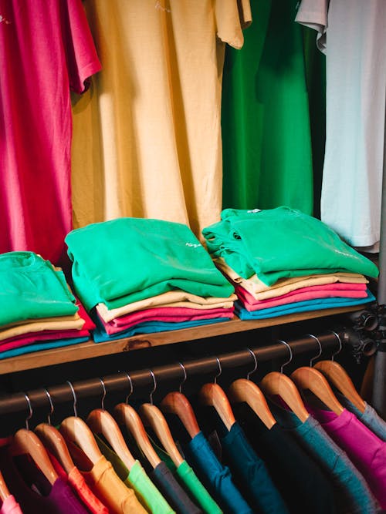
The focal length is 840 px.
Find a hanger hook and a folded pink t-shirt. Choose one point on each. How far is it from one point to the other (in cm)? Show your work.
Hanger hook: at (74, 398), depth ≈ 147.7 cm
Folded pink t-shirt: at (163, 316), depth ≈ 155.8 cm
Difference across the image ≈ 20.7 cm
Depth difference = 155.8 - 147.7 = 8.1 cm
Total distance = sqrt(difference across the image^2 + depth difference^2) = sqrt(20.7^2 + 8.1^2) = 22.2 cm
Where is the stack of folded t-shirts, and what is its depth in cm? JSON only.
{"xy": [286, 262], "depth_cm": 161.1}
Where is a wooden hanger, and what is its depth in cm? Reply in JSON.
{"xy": [136, 427], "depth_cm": 148.7}
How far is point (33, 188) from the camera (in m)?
1.70
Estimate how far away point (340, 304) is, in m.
1.68
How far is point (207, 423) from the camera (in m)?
1.60
